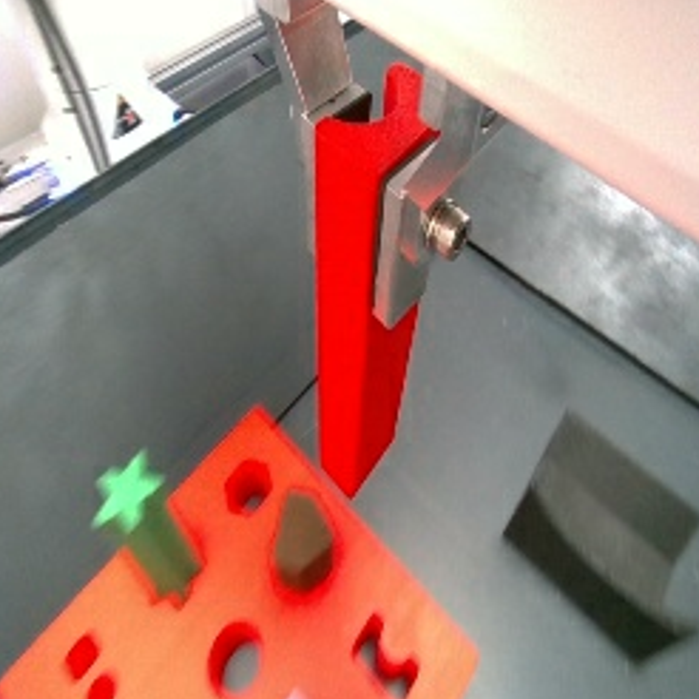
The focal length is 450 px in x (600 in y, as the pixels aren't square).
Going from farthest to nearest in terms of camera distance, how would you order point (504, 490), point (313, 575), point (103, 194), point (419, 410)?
point (419, 410) → point (504, 490) → point (103, 194) → point (313, 575)

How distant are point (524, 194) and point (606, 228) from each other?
0.310 ft

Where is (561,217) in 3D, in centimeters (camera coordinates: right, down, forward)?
(24.5, -11.5, 52.2)

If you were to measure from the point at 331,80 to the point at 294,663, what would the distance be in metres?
0.278

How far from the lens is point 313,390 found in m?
0.463

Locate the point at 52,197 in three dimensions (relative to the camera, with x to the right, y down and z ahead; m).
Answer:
(-0.388, -0.149, 0.566)

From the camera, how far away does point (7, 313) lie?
0.308 meters

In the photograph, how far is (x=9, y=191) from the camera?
0.572 metres

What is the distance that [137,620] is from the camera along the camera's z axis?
0.305 metres

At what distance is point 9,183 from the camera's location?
568mm

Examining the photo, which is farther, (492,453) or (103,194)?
(492,453)

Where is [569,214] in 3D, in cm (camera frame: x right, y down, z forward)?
(25.3, -11.6, 51.8)

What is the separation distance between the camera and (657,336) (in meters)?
0.476

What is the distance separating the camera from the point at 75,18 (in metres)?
0.413

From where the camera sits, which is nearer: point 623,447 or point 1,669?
point 1,669

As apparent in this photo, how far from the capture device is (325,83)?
5.00 inches

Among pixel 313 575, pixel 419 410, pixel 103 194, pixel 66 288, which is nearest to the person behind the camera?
pixel 313 575

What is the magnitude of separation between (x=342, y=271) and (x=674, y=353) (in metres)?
0.471

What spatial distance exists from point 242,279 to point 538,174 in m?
0.361

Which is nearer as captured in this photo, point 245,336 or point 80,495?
point 80,495

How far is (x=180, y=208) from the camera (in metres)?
0.382

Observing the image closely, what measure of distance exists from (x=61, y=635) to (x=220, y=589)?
4.34 inches

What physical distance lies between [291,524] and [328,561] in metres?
0.034
